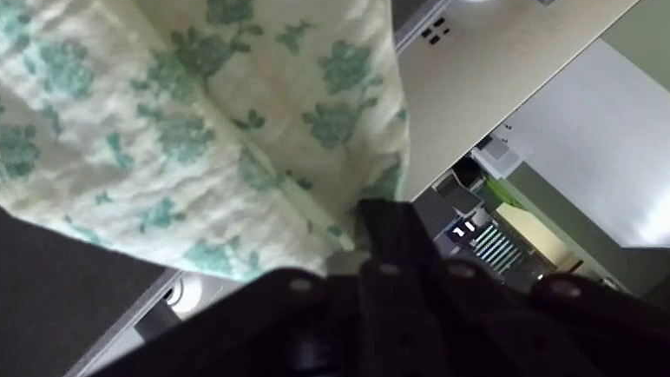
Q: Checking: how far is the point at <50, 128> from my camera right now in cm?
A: The estimated depth of the point at <50, 128> from the camera is 15.7 cm.
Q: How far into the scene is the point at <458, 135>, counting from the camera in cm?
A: From where the picture was taken, the point at <458, 135> is about 88.8 cm away.
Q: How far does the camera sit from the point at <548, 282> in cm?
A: The point at <548, 282> has a depth from the camera of 12.7 cm.
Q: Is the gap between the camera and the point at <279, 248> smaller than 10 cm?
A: no
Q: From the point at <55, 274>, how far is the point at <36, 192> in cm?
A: The real-world distance between the point at <55, 274> and the point at <36, 192> is approximately 49.0 cm.
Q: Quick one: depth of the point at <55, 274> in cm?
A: The distance between the lens and the point at <55, 274> is 60.2 cm.
